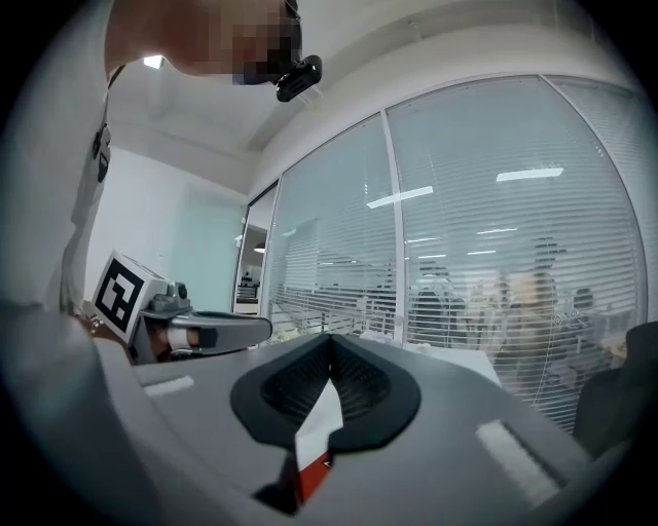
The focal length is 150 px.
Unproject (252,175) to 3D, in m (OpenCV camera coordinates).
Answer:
(-1.247, -1.310, 2.114)

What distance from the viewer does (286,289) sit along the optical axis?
1.009m

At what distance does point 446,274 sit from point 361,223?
1.398 ft

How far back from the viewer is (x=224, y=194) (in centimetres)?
179.5

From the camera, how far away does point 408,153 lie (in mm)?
614

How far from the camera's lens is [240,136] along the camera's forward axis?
187.3cm

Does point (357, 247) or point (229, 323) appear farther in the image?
point (357, 247)

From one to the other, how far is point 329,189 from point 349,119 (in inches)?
25.64

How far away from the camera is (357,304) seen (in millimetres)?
646

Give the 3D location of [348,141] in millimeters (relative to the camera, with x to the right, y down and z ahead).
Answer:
(111, -800, 908)

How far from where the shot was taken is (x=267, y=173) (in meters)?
1.725

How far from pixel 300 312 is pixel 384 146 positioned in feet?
3.449

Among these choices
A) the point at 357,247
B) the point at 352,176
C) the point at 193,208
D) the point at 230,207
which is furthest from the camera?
the point at 230,207

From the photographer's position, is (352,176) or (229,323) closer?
(229,323)

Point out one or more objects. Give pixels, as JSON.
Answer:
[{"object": "red book", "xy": [307, 474]}]

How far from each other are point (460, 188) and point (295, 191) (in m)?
1.105

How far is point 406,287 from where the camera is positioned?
0.529m

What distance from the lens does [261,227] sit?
7.734 ft
